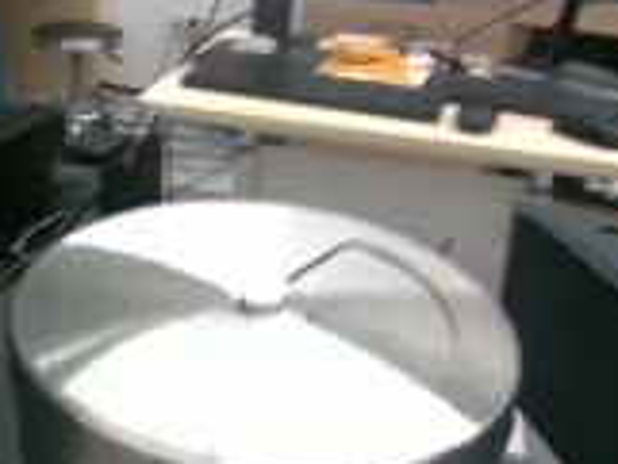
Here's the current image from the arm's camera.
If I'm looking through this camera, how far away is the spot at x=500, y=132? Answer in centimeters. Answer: Approximately 145.2 cm.
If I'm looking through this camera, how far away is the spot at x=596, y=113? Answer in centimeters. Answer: Approximately 153.8 cm.
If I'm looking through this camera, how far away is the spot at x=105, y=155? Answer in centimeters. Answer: Approximately 205.5 cm.
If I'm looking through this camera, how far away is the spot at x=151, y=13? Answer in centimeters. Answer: Approximately 330.9 cm.
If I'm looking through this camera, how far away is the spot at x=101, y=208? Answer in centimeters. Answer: Approximately 206.5 cm.
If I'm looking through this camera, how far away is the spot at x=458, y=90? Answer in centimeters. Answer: Approximately 159.5 cm.
